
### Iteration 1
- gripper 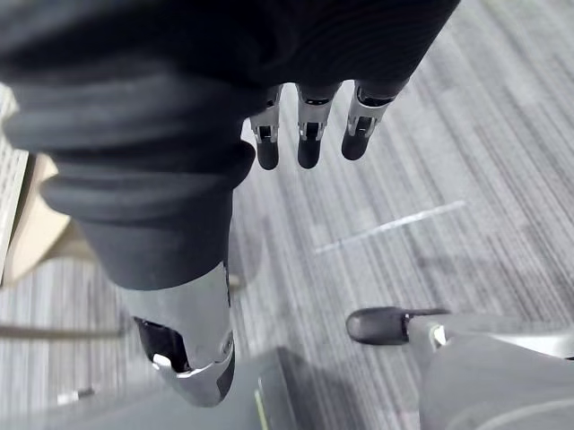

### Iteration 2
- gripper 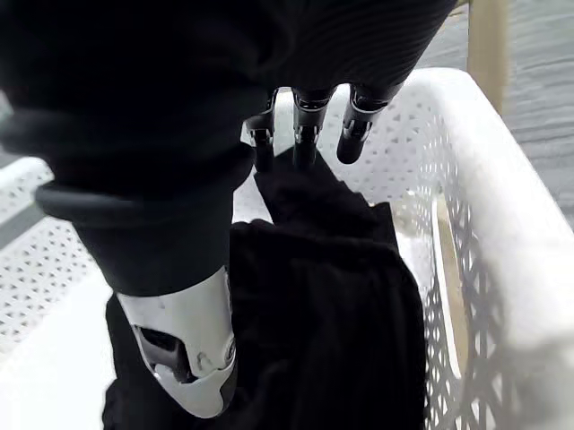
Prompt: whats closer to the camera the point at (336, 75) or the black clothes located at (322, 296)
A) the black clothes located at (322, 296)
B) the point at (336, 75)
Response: B

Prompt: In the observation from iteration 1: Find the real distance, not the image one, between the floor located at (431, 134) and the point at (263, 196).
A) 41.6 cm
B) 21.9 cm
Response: A

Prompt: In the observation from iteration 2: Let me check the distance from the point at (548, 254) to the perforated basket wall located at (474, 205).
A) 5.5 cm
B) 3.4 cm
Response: B

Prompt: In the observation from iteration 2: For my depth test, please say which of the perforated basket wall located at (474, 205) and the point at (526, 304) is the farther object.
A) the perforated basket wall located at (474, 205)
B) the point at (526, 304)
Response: A

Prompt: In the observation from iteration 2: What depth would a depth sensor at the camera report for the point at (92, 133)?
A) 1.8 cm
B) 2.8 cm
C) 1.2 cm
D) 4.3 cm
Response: D

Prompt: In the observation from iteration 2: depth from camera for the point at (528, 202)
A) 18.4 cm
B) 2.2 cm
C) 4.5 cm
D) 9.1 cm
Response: D

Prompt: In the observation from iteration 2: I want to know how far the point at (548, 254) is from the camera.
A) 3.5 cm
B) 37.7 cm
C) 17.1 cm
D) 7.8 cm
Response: D

